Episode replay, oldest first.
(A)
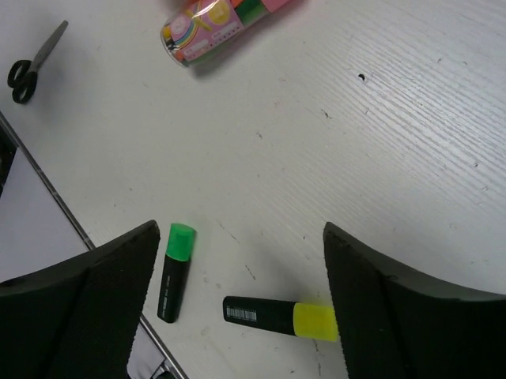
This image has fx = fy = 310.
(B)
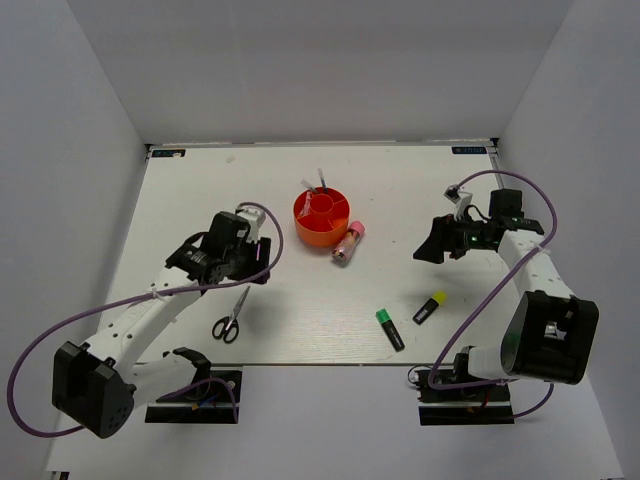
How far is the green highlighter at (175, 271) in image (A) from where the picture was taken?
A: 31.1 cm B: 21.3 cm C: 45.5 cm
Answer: A
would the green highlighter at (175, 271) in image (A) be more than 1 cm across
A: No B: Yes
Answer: B
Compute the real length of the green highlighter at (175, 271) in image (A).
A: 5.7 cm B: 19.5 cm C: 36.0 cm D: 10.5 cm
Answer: D
